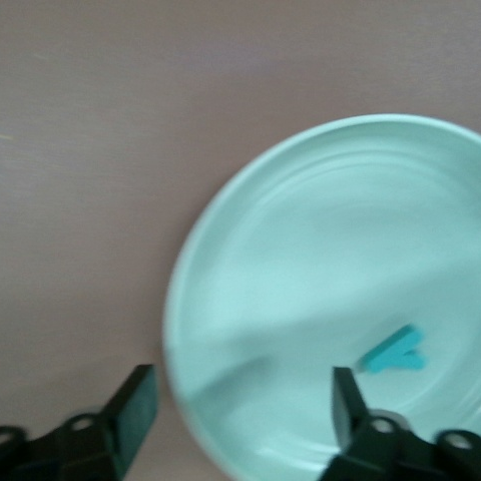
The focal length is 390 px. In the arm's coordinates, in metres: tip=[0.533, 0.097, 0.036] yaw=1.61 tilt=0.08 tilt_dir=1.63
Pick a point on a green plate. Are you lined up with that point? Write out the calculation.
Green plate: at (375, 224)
Going straight down, the gripper lands at: (244, 353)
Error right in the image ≈ 0.068 m
Error up in the image ≈ 0.063 m
Image right, in the arm's axes = (cos(yaw), sin(yaw)) = (cos(1.61), sin(1.61)) = (-0.039, 0.999)
Image up, in the arm's axes = (-sin(yaw), cos(yaw)) = (-0.999, -0.039)
Move = error right * image right + error up * image up = 0.068 * (-0.039, 0.999) + 0.063 * (-0.999, -0.039) = (-0.066, 0.065) m
Goal = tip + move = (0.533, 0.097) + (-0.066, 0.065) = (0.467, 0.162) m
Length of the move = sqrt((-0.066)^2 + 0.065^2) = 0.093 m
Lined up (within 0.02 m)? 0.093 >= 0.02, so no
